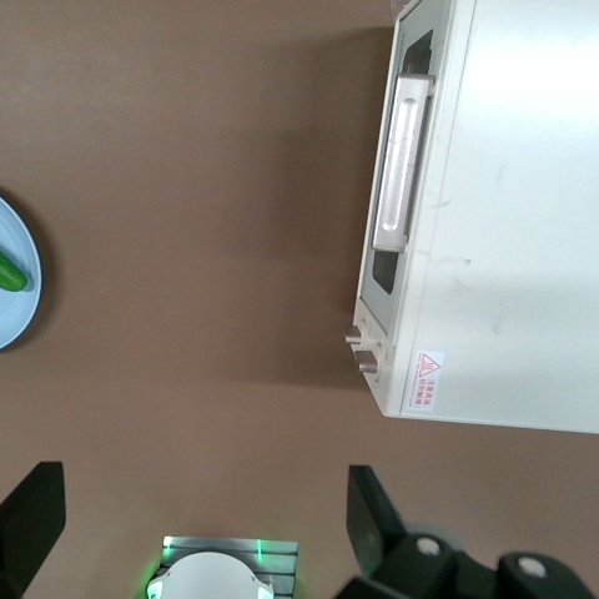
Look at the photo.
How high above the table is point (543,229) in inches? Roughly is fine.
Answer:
8
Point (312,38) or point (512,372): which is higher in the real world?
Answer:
point (512,372)
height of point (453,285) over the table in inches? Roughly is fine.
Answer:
8
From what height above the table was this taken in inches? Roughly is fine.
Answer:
23
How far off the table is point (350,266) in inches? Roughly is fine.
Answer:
0
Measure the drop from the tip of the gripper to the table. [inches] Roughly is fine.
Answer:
17
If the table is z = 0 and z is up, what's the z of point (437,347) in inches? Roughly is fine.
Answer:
8
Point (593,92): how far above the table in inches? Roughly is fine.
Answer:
8
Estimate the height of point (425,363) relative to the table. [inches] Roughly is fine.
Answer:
8
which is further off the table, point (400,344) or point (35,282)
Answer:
point (400,344)
